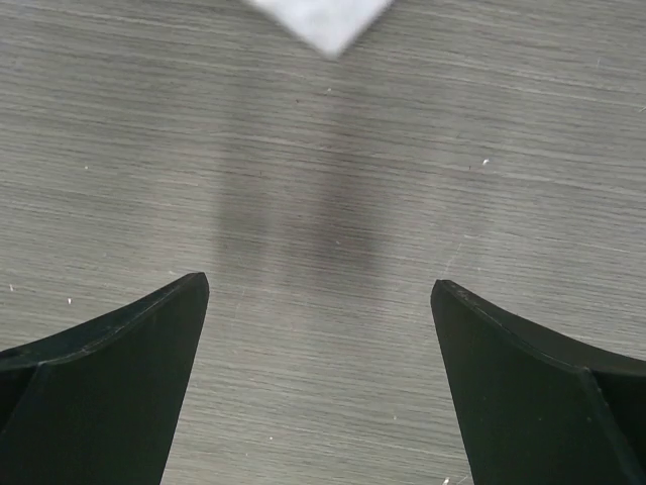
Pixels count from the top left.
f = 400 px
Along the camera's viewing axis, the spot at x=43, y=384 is 6.4 cm out.
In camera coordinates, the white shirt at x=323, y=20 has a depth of 20.3 cm.
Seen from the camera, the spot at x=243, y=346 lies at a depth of 23.1 cm.
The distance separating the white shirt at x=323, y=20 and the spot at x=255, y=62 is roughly 4.1 cm.
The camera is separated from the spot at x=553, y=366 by 7.2 cm.
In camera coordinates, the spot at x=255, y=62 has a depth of 20.8 cm.
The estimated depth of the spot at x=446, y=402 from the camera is 23.3 cm.
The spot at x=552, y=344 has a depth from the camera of 8.5 cm.
